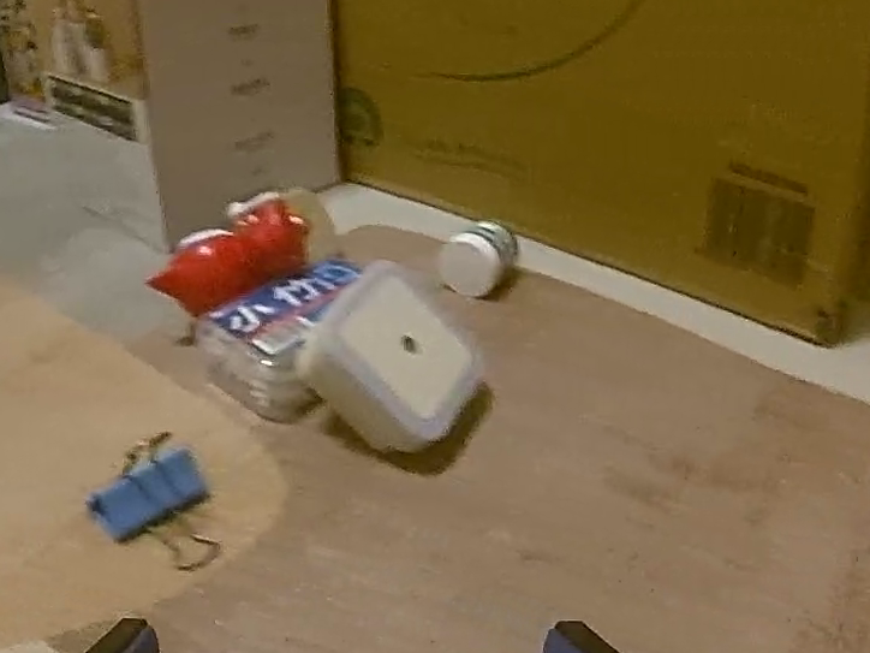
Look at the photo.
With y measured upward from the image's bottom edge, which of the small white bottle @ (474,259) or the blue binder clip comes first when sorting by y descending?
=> the small white bottle
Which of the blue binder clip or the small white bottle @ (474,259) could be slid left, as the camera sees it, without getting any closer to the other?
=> the blue binder clip
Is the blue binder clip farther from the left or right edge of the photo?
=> right
